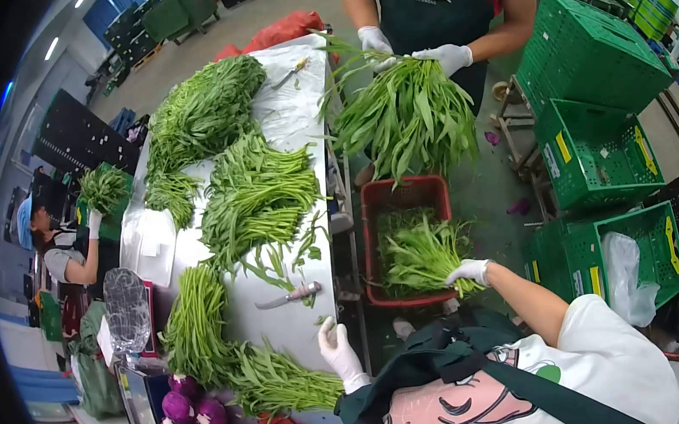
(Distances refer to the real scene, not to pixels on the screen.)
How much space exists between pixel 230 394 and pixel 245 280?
379mm

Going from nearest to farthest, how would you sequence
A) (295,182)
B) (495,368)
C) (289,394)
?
(495,368), (289,394), (295,182)

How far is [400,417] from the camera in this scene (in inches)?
8.52

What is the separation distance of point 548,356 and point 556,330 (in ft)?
0.608

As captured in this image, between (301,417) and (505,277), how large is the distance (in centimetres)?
63.2

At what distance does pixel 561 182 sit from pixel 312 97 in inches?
38.11

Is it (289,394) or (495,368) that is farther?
(289,394)

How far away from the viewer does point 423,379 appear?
0.281m

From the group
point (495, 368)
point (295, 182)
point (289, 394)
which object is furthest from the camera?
point (295, 182)

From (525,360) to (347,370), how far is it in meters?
0.309

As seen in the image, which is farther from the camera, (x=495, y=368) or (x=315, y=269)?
(x=315, y=269)

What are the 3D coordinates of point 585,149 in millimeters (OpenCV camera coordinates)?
(1104, -325, 786)

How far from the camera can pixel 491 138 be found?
1.493m

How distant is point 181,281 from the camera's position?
655 mm

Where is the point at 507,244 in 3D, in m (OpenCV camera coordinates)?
(0.937, 0.177, 1.258)

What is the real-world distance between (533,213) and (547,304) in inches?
47.99

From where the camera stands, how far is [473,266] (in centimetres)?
50.7

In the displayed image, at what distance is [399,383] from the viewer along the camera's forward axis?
0.270 meters

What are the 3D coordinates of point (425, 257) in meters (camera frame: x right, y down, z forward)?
(0.210, 0.110, 0.613)

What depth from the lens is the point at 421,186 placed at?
49.28 inches

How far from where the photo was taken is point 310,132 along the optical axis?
2.677ft

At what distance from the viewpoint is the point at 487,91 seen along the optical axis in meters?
1.523

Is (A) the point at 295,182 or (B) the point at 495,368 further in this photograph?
(A) the point at 295,182
